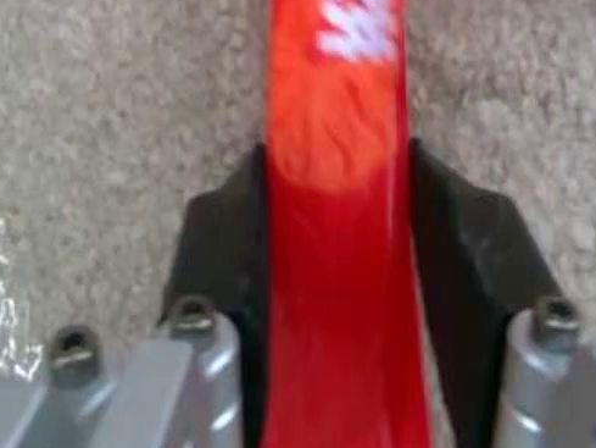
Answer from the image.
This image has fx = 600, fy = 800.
A string stretched from the spot at pixel (x=239, y=264) to the spot at pixel (x=586, y=79) would measure 9.3 cm.
The distance from the camera to the spot at pixel (x=295, y=431) is 11.5 cm.
The depth of the spot at pixel (x=67, y=93) is 13.1 cm.
Between the spot at pixel (x=479, y=421) and the spot at pixel (x=162, y=167), the more distant from the lens is the spot at pixel (x=162, y=167).
From the spot at pixel (x=162, y=167) to the spot at pixel (x=67, y=93) it is 2.5 cm.
Comparing the spot at pixel (x=239, y=264) with the spot at pixel (x=525, y=16), the object at greater depth is the spot at pixel (x=525, y=16).
A straight line from the spot at pixel (x=479, y=421) to the spot at pixel (x=525, y=16) would be 7.9 cm long.
